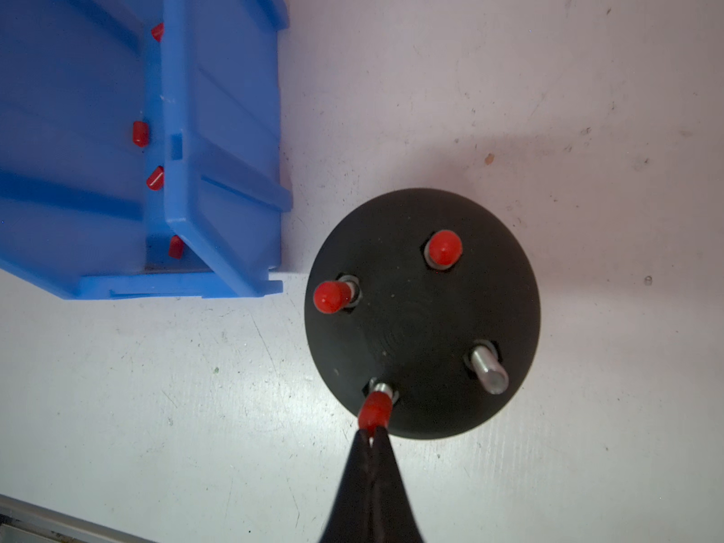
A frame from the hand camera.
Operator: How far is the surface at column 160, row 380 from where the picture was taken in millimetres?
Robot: 278 millimeters
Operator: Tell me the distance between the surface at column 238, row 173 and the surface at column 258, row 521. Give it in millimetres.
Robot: 259 millimeters
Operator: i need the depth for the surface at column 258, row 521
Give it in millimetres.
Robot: 256 millimeters
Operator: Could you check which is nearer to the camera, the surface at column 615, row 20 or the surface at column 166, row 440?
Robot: The surface at column 615, row 20
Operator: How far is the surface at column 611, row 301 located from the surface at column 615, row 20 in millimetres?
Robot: 179 millimeters
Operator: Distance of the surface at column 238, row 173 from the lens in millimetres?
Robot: 178 millimeters
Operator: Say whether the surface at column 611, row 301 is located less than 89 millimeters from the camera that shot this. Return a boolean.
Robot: False
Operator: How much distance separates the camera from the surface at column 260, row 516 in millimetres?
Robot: 256 millimeters
